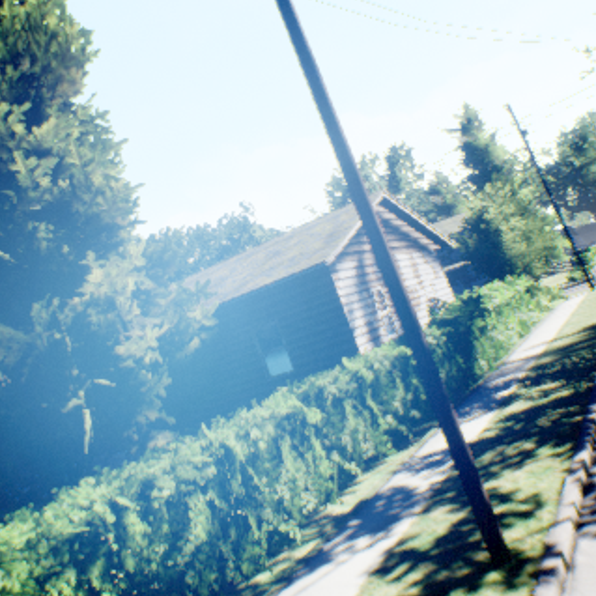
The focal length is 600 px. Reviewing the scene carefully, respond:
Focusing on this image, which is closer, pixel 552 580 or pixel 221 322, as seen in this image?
pixel 552 580

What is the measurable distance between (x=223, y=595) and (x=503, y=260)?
2359 centimetres

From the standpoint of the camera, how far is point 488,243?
28.7 meters

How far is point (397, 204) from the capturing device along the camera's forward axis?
22.0 m

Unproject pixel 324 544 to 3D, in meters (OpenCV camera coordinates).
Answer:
(0.29, 3.39, 9.07)

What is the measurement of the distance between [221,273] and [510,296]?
38.4ft

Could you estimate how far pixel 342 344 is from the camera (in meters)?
16.8

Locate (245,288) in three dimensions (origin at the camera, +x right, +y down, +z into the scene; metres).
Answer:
(-1.57, -0.38, 16.98)

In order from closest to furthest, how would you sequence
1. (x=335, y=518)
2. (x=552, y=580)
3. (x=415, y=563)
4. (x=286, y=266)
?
(x=552, y=580) → (x=415, y=563) → (x=335, y=518) → (x=286, y=266)

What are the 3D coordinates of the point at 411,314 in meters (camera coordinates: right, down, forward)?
(1.23, 0.13, 7.00)

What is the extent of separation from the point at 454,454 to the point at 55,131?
14.7 metres

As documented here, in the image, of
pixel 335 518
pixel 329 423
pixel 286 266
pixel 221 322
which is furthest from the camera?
pixel 221 322

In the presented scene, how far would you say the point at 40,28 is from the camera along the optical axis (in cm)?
1588

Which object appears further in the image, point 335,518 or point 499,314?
point 499,314

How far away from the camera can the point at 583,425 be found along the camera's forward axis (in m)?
10.8

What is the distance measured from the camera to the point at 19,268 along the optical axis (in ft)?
49.7

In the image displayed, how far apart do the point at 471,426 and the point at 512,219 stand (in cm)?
1801

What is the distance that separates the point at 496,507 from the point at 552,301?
1059 inches

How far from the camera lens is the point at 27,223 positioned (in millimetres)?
15051

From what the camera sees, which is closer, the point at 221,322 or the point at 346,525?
the point at 346,525

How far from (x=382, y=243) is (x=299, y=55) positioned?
2571mm

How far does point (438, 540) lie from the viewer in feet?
26.1

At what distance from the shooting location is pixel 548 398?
13.5 metres
